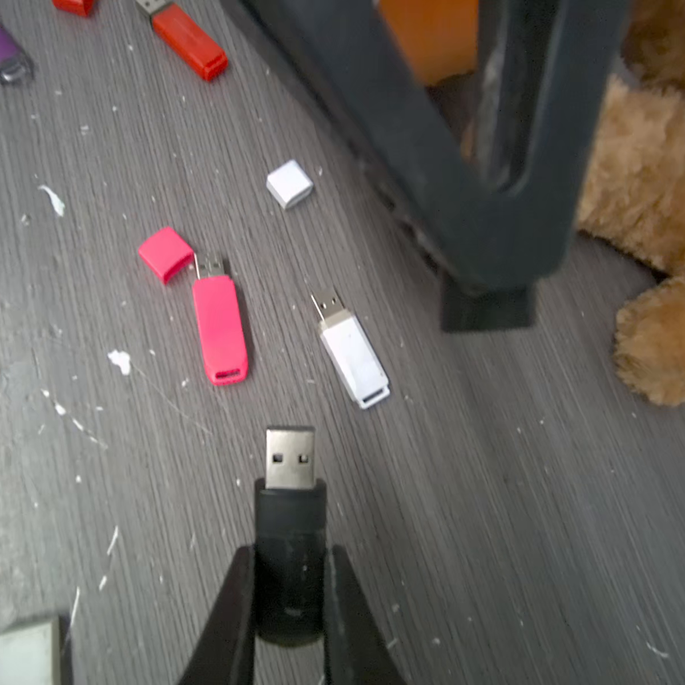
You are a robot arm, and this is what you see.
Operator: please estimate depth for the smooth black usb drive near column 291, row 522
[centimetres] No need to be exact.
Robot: around 9 cm
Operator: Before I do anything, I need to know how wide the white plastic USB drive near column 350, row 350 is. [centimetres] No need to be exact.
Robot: around 2 cm
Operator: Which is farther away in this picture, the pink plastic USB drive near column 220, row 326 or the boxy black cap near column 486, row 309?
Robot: the pink plastic USB drive
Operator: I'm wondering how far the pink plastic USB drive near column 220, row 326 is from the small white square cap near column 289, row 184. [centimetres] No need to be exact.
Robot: around 8 cm
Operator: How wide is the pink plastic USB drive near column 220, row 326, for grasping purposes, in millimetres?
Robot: around 18 mm
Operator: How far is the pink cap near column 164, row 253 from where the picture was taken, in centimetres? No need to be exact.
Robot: around 17 cm
